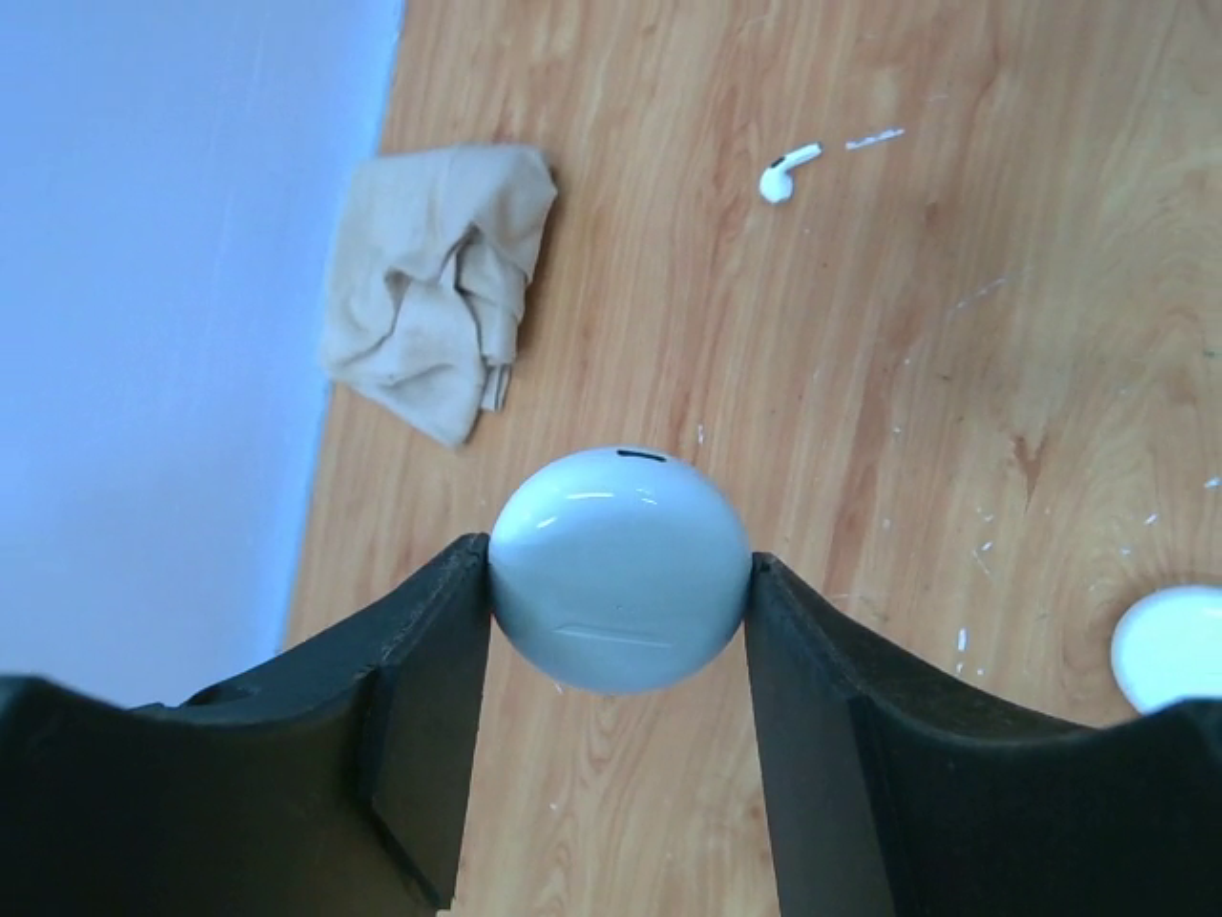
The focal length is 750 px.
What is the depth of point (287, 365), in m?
0.60
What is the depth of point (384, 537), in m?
0.53
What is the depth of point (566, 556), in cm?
12.6
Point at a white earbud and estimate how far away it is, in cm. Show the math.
Location: (774, 182)
Edges: (765, 199), (802, 148)
Size in pixels = √((802 − 765)² + (199 − 148)²) = 63 px
Physical size ≈ 2.8 cm
Distance = focal length × physical size / size in pixels = 750 × 2.8 / 63 = 33.3 cm
